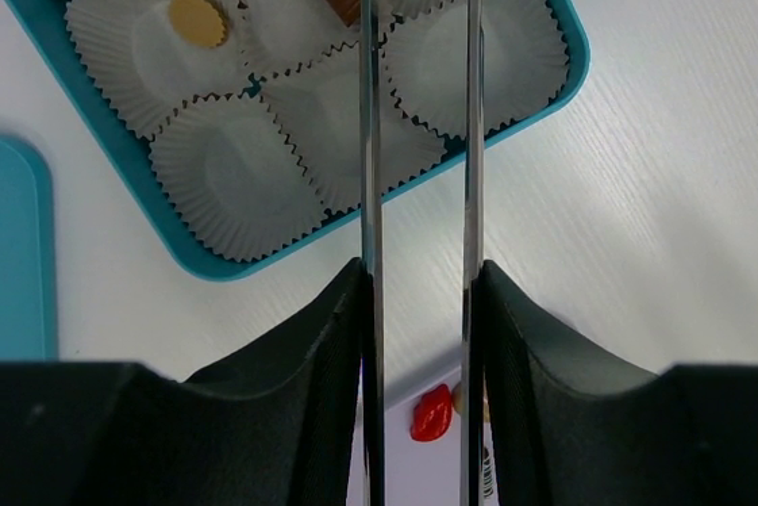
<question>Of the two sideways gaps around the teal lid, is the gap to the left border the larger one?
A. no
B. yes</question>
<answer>A. no</answer>
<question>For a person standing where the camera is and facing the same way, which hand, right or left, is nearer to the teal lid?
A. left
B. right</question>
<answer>A. left</answer>
